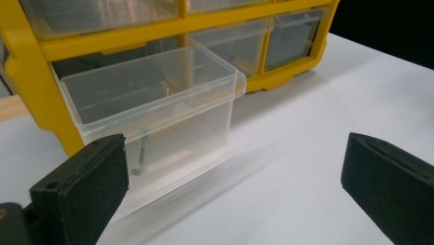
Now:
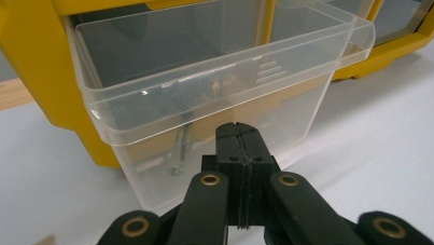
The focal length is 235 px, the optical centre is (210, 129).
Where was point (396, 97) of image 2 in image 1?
[291, 102]
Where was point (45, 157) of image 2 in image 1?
[27, 158]
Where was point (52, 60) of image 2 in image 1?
[42, 88]
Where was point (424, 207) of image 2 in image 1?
[291, 170]
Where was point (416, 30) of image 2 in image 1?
[308, 55]
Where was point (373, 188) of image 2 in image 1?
[262, 162]
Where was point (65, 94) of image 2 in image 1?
[49, 107]
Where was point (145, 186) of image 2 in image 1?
hidden
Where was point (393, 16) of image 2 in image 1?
[285, 47]
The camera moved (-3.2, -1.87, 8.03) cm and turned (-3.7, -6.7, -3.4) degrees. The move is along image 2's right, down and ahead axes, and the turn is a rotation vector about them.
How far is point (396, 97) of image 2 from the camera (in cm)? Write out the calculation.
Same point in image 1: (291, 102)
Lens distortion: small
With the camera's turn undone = (291, 102) rotated by (3.7, 6.7, 3.4) degrees = (326, 91)
Shift in x = 326 - 396 = -70 px
Pixels from centre = 326 - 210 = 116 px
Depth = (focal length * move right - pixels from centre * move ahead) / shift = (235 * (-3.2) - 116 * 8.03) / (-70) = (-752 - 931.48) / (-70) = -1683.48 / (-70) = 24.0 cm
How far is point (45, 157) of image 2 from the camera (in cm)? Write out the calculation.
Same point in image 1: (27, 158)
Lens distortion: small
With the camera's turn undone = (27, 158) rotated by (3.7, 6.7, 3.4) degrees = (67, 132)
Shift in y = 132 - 157 = -25 px
Pixels from centre = 132 - 129 = 3 px
Depth = (focal length * move down - pixels from centre * move ahead) / shift = (235 * (-1.87) - 3 * 8.03) / (-25) = (-439.45 - 24.09) / (-25) = -463.54 / (-25) = 18.5 cm
